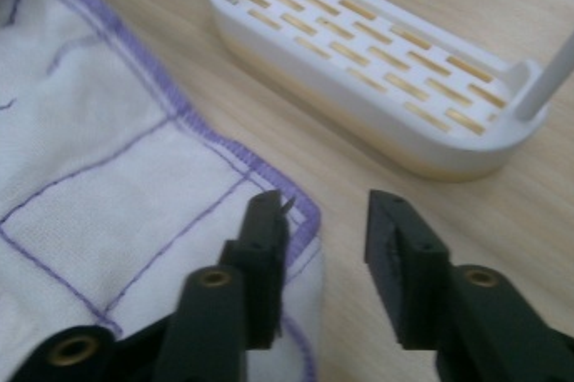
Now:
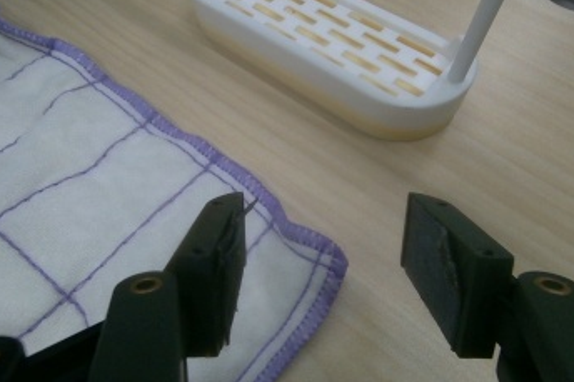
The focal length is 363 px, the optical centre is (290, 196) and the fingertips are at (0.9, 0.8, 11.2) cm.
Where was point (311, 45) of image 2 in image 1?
[348, 66]
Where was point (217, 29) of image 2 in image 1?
[240, 42]
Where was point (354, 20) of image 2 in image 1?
[397, 36]
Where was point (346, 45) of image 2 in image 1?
[388, 66]
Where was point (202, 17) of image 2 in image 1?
[223, 29]
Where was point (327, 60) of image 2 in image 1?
[367, 85]
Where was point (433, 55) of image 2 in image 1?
[490, 81]
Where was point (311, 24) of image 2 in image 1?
[347, 39]
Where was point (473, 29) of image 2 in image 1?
[557, 63]
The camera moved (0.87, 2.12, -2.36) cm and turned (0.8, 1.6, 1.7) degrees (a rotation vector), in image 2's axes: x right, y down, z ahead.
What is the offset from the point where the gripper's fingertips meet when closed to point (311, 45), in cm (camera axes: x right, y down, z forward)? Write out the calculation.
Match in image 1: (348, 66)
Lens distortion: small
Without the rotation = (348, 66) rotated by (-0.8, -1.6, -1.7) degrees = (334, 71)
Shift in y = 71 - 45 = 26 px
Pixels from centre = 71 - 196 = -125 px
Depth = (focal length * move down - pixels from centre * move ahead) / shift = (363 * 2.12 - (-125) * (-2.36)) / 26 = (769.56 - 295) / 26 = 474.56 / 26 = 18.3 cm
Right of the camera = (x - centre x) * depth / focal length = (311 - 290) * 18.3 / 363 = 1.1 cm
Down from the camera = (y - centre y) * depth / focal length = (45 - 196) * 18.3 / 363 = -7.6 cm
Offset = (right, down, depth) - fingertips = (1.1, -7.6, 18.3) - (0.9, 0.8, 11.2) = (0.2, -8.4, 7.1) cm
Would closing now pinch that exact spot? no
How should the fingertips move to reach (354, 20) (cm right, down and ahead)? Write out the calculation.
Match in image 1: (397, 36)
Lens distortion: small
Without the rotation = (397, 36) rotated by (-0.8, -1.6, -1.7) degrees = (381, 40)
Shift in x = 381 - 354 = 27 px
Pixels from centre = 381 - 290 = 91 px
Depth = (focal length * move right - pixels from centre * move ahead) / shift = (363 * 0.87 - 91 * (-2.36)) / 27 = (315.81 - (-214.76)) / 27 = 530.57 / 27 = 19.7 cm
Right of the camera = (x - centre x) * depth / focal length = (354 - 290) * 19.7 / 363 = 3.5 cm
Down from the camera = (y - centre y) * depth / focal length = (20 - 196) * 19.7 / 363 = -9.6 cm
Offset = (right, down, depth) - fingertips = (3.5, -9.6, 19.7) - (0.9, 0.8, 11.2) = (2.6, -10.4, 8.5) cm
Would closing now pinch that exact spot? no
